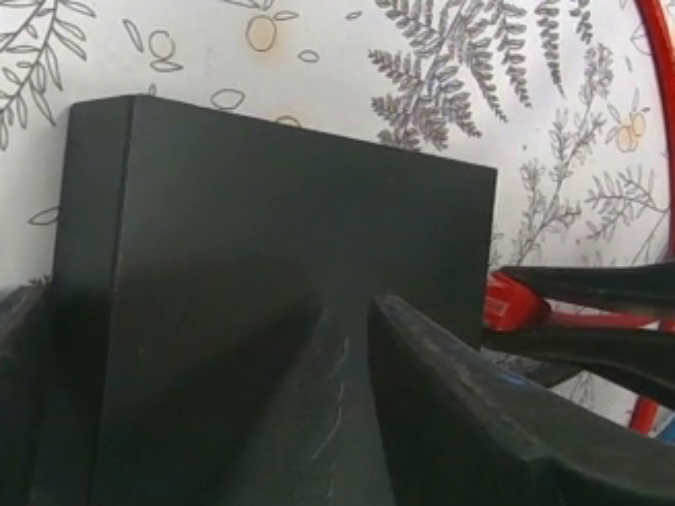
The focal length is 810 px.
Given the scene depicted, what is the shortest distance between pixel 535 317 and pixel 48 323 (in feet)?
0.438

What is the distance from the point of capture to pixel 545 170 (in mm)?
258

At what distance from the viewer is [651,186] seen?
30.3 centimetres

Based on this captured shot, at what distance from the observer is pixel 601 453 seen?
0.081m

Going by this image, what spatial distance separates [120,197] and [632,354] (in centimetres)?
13.2

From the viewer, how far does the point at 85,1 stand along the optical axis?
5.84 inches

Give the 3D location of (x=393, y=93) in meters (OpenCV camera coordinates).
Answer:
(0.014, -0.041, 0.209)

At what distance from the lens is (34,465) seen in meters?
0.141

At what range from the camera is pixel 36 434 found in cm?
13.1

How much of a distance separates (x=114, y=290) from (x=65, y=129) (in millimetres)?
38

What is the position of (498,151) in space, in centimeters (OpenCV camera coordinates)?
(4.6, -2.9, 24.1)

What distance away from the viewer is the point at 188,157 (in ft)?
0.453

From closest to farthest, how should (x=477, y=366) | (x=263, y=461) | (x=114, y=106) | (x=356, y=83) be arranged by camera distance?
(x=477, y=366), (x=114, y=106), (x=263, y=461), (x=356, y=83)

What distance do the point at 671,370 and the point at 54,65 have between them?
152 millimetres

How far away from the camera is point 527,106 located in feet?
0.817

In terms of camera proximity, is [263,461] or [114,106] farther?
[263,461]

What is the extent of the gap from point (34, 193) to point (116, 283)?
3.0cm

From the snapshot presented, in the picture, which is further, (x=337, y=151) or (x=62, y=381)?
(x=337, y=151)

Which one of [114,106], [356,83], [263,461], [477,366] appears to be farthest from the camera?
[356,83]

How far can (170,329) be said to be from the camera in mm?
140

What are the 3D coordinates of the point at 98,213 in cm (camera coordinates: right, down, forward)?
(-4.1, -0.7, 13.5)

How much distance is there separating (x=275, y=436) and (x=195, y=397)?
0.022 metres

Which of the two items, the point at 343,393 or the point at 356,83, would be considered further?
the point at 356,83
